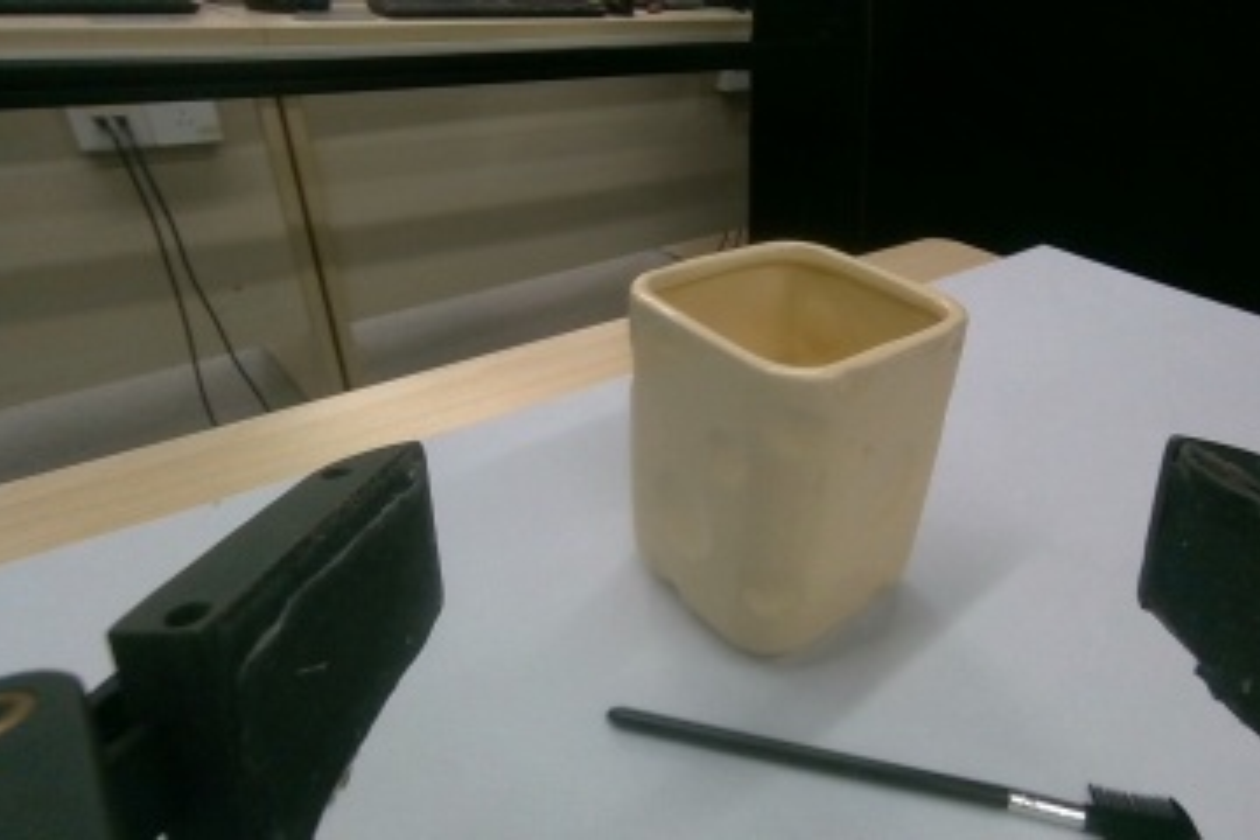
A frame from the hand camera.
Do you know how wide the cup is? Measure in inches. Tell me briefly.
=> roughly 3.8 inches
Estimate the physical length of the cup from the picture. Measure in inches. Tell me briefly.
=> 5.4 inches end to end.
What distance separates the cup near (789, 439) from the thin brush near (883, 771)? Measure in inches. Tell me briefly.
=> Roughly 3.9 inches in a straight line.
